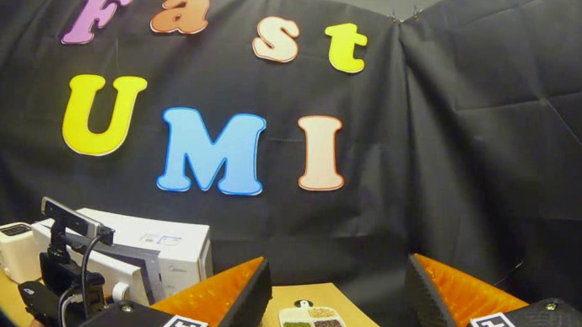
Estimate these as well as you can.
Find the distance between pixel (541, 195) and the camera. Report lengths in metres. The distance from the camera to pixel (541, 195) is 0.470 meters.
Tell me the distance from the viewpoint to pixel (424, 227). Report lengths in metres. Along the camera's viewing axis, pixel (424, 227) is 0.822 meters out.
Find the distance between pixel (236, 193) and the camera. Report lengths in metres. In camera coordinates, pixel (236, 193) has a depth of 0.855 meters.
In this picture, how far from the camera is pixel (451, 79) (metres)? The distance from the camera to pixel (451, 79) is 0.785 meters.
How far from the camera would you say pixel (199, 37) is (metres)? The camera sees pixel (199, 37) at a depth of 0.860 meters.
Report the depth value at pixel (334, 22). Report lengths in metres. The depth of pixel (334, 22) is 1.018 meters.
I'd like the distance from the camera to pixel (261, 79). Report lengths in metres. Measured from the camera, pixel (261, 79) is 0.912 meters away.
